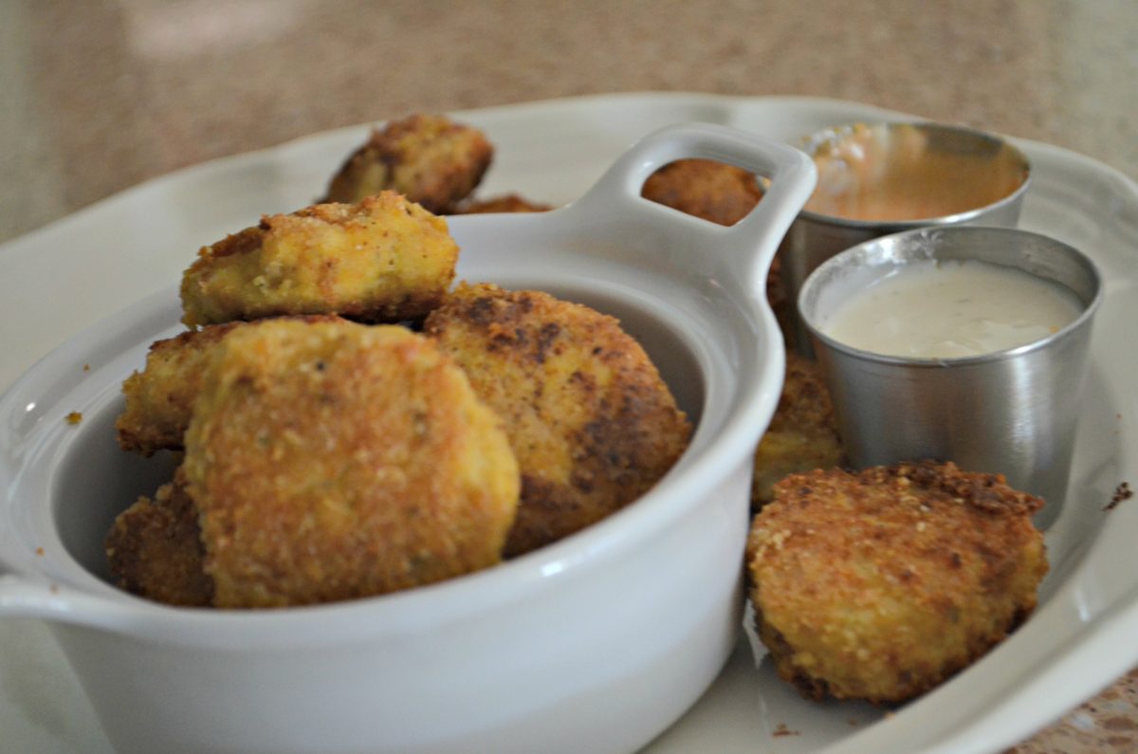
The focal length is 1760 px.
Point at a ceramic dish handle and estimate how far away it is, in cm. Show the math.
Pixel: (711, 237)
Endpoints: (604, 174), (798, 210)
Apparent span = sqrt((798 - 604)**2 + (210 - 174)**2) = 197 px
Real span ~ 3.5 cm
Distance from the camera = focal length * real span / apparent span = 1760 * 3.5 / 197 = 31.3 cm
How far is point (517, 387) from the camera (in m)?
0.289
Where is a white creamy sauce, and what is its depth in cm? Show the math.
Pixel: (951, 310)
Endpoints: (826, 319), (1079, 303)
Apparent span = sqrt((1079 - 826)**2 + (319 - 303)**2) = 254 px
Real span ~ 4.9 cm
Distance from the camera = focal length * real span / apparent span = 1760 * 4.9 / 254 = 34.0 cm
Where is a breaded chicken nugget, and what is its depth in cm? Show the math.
Pixel: (341, 466)
Endpoints: (187, 448), (519, 484)
Apparent span = sqrt((519 - 187)**2 + (484 - 448)**2) = 334 px
Real span ~ 4.9 cm
Distance from the camera = focal length * real span / apparent span = 1760 * 4.9 / 334 = 25.8 cm
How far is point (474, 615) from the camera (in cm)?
24.6
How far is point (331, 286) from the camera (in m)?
0.294
